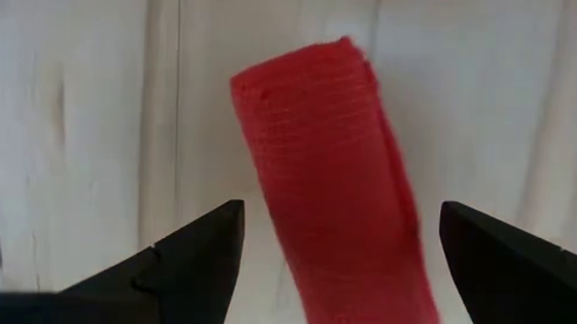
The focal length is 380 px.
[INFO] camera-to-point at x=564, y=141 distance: 0.124 meters
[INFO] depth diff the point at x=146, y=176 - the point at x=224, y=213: 0.030 meters
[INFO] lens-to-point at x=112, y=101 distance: 0.121 meters
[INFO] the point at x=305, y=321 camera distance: 0.136 meters
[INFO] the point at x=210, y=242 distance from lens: 0.081 meters
